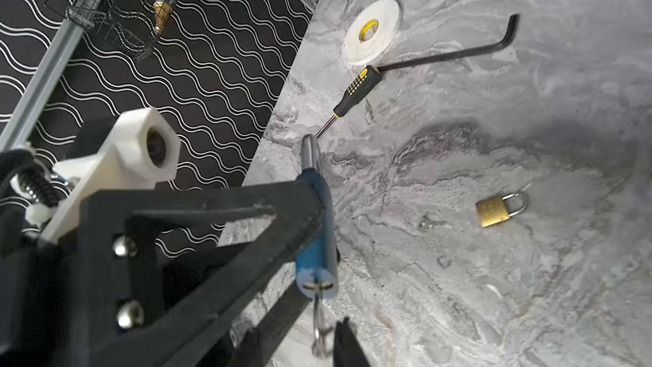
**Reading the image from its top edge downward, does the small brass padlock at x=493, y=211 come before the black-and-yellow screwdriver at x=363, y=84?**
no

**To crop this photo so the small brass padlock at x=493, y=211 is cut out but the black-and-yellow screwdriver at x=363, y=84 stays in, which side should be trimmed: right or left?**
right

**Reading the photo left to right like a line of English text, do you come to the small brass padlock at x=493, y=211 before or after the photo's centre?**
after

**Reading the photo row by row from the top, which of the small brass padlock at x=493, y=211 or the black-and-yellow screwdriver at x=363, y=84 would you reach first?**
the black-and-yellow screwdriver

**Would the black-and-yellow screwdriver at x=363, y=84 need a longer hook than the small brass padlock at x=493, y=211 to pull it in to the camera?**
yes

